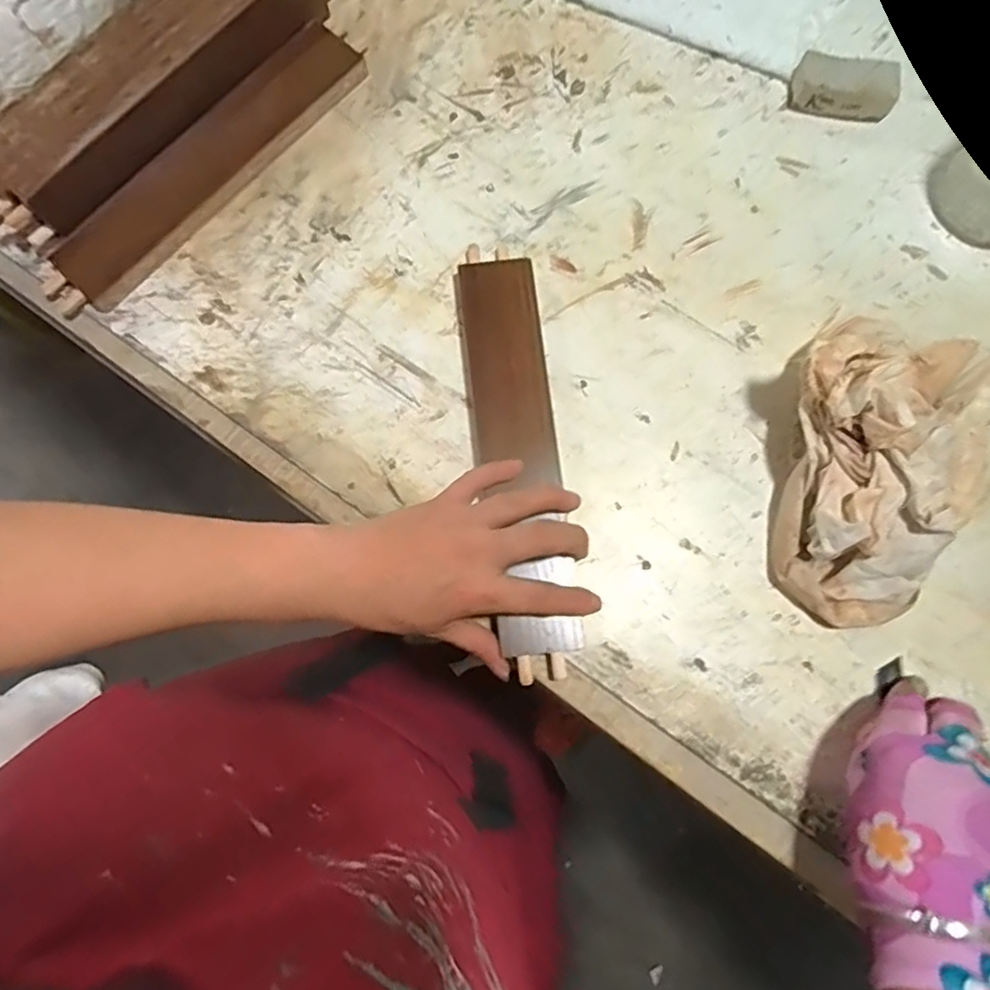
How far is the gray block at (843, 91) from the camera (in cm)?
45.4
